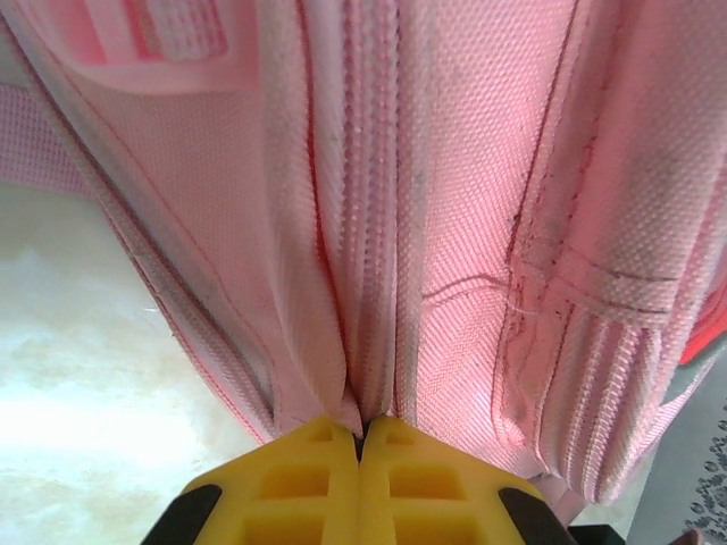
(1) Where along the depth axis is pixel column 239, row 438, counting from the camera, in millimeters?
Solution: 186 millimeters
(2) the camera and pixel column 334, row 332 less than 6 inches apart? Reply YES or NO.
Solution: YES
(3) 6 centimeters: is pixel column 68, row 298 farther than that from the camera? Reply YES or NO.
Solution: YES
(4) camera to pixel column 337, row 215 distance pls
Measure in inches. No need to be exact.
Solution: 3 inches
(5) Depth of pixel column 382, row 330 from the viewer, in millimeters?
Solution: 79 millimeters
